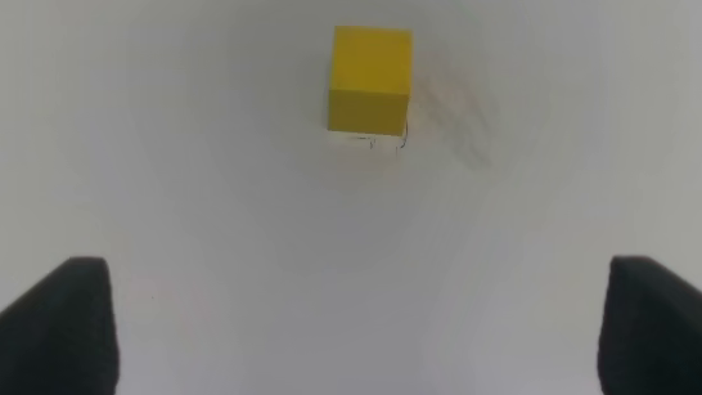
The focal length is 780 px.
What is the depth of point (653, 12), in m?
0.403
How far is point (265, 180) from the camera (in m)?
0.347
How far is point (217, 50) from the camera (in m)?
0.387
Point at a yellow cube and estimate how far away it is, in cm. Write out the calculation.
Pixel: (369, 90)
Endpoints: (367, 133), (374, 29)
Apparent size = √((374 − 367)² + (133 − 29)²) = 104 px
True size ≈ 4.8 cm
Depth = focal length × true size / apparent size = 780 × 4.8 / 104 = 36.0 cm
